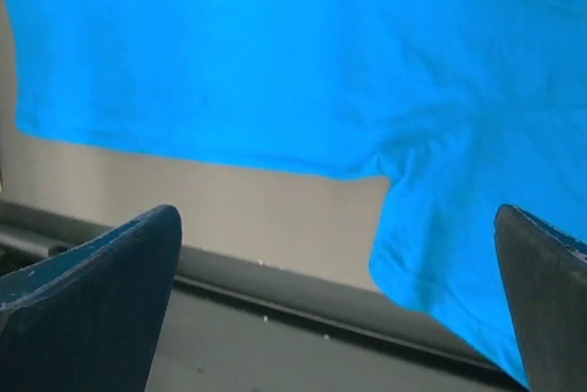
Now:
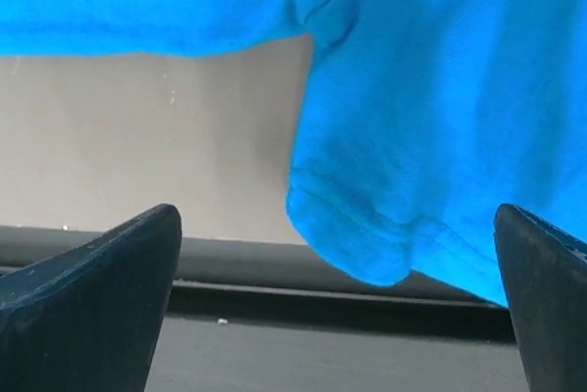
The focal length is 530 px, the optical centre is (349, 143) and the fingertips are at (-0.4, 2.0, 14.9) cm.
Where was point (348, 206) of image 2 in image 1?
[394, 261]
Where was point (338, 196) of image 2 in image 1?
[391, 256]
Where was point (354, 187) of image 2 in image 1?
[398, 253]
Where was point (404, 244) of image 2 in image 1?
[418, 286]
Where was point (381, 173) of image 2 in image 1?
[409, 244]
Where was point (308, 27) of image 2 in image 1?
[386, 172]
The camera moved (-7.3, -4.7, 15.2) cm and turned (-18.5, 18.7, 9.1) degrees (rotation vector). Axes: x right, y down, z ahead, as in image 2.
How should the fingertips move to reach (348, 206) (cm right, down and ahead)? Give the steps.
Same point in image 1: (394, 261)
Lens distortion: small
Corrected for the turn = (394, 261) rotated by (18.5, -18.7, -9.1) degrees = (223, 93)
Disparity in x = 223 − 348 = -125 px
Pixels from centre = 223 − 349 = -126 px
Depth = (focal length × move right − pixels from centre × move ahead) ÷ disparity = (530 × (-7.3) − (-126) × 15.2) ÷ (-125) = (-3869 − (-1915.2)) ÷ (-125) = -1953.8 ÷ (-125) = 15.6 cm
Right of the camera = (x − centre x) × depth ÷ focal length = (348 − 349) × 15.6 ÷ 530 = 0.0 cm
Down from the camera = (y − centre y) × depth ÷ focal length = (206 − 143) × 15.6 ÷ 530 = 1.9 cm
Offset = (right, down, depth) − fingertips = (0.0, 1.9, 15.6) − (-0.4, 2.0, 14.9) = (0.4, -0.1, 0.7) cm
Is that point where the fingertips would close? maybe
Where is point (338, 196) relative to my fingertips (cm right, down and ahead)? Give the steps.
Same point in image 1: (391, 256)
Lens distortion: small
Corrected for the turn = (391, 256) rotated by (18.5, -18.7, -9.1) degrees = (219, 89)
Disparity in x = 219 − 338 = -119 px
Pixels from centre = 219 − 349 = -130 px
Depth = (focal length × move right − pixels from centre × move ahead) ÷ disparity = (530 × (-7.3) − (-130) × 15.2) ÷ (-119) = (-3869 − (-1976)) ÷ (-119) = -1893 ÷ (-119) = 15.9 cm
Right of the camera = (x − centre x) × depth ÷ focal length = (338 − 349) × 15.9 ÷ 530 = -0.3 cm
Down from the camera = (y − centre y) × depth ÷ focal length = (196 − 143) × 15.9 ÷ 530 = 1.6 cm
Offset = (right, down, depth) − fingertips = (-0.3, 1.6, 15.9) − (-0.4, 2.0, 14.9) = (0.1, -0.4, 1.0) cm
Is that point where the fingertips would close? maybe
